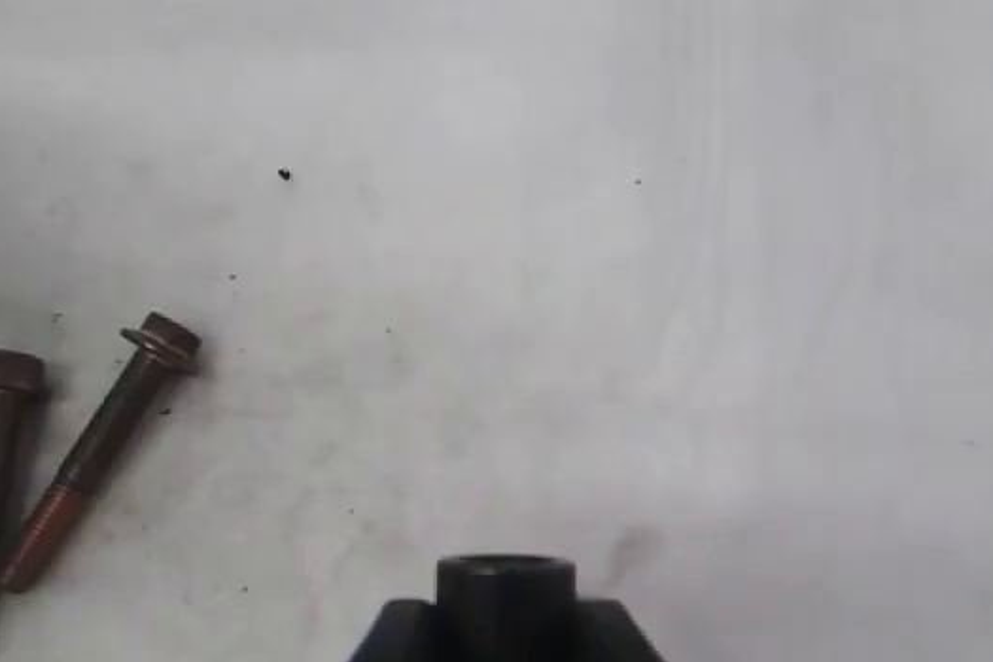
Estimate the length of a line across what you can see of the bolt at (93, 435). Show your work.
Real size ≈ 6.3 cm
Edges: (19, 536), (177, 324)
Apparent size = sqrt((177 - 19)^2 + (536 - 324)^2) = 264 px
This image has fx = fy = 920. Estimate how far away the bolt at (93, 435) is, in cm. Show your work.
Depth = focal length * real size / apparent size = 920 * 6.3 / 264 = 22.0 cm
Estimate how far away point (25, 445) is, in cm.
23.6
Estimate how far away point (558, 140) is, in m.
0.269
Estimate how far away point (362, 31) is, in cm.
27.5
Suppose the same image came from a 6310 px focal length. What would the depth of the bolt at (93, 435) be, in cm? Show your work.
Depth = focal length * real size / apparent size = 6310 * 6.3 / 264 = 150.6 cm
